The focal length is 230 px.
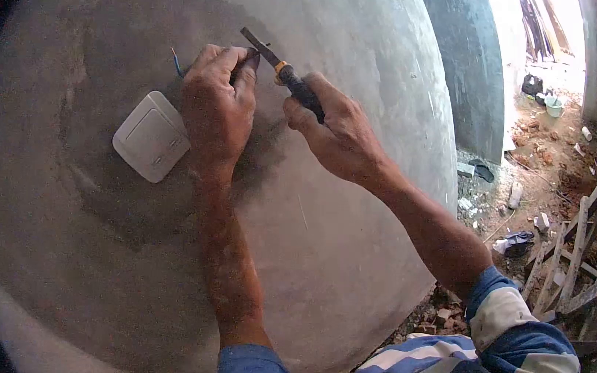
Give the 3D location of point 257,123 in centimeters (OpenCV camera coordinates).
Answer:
(-5.0, -7.7, 26.9)

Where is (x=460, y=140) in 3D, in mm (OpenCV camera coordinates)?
(1449, -416, 1631)

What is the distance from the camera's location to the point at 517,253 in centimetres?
91.7

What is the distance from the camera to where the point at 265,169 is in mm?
294

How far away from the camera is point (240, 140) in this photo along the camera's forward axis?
0.202 m

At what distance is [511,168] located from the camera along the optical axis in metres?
1.261

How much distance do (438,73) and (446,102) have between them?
9.3 centimetres

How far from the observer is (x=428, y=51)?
1.248ft

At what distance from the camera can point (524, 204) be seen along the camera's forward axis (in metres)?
1.057

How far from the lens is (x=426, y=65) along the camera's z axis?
1.273 ft

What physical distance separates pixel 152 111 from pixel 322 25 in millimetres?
244

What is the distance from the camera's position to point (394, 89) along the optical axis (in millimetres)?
366

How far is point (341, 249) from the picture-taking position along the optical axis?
450 millimetres

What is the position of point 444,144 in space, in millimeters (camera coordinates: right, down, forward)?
(411, -120, 536)

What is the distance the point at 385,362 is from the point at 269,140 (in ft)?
1.454
